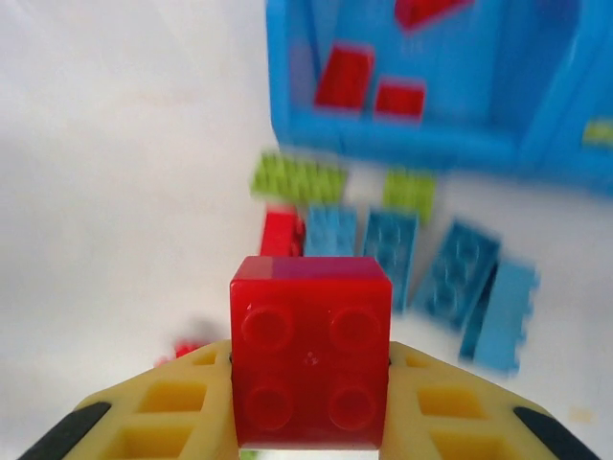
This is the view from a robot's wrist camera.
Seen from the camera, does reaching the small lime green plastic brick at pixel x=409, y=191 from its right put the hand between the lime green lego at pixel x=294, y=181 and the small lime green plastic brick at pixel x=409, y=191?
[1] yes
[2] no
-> [2] no
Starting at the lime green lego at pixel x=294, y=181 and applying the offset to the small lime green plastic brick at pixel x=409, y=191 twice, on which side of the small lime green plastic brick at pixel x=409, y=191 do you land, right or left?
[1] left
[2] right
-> [2] right
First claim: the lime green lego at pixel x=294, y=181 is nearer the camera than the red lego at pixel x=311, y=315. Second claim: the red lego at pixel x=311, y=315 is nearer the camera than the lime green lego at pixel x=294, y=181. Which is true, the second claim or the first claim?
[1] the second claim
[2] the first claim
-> [1] the second claim
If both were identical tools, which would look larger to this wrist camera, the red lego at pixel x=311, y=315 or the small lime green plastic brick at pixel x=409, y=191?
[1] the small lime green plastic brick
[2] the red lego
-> [2] the red lego
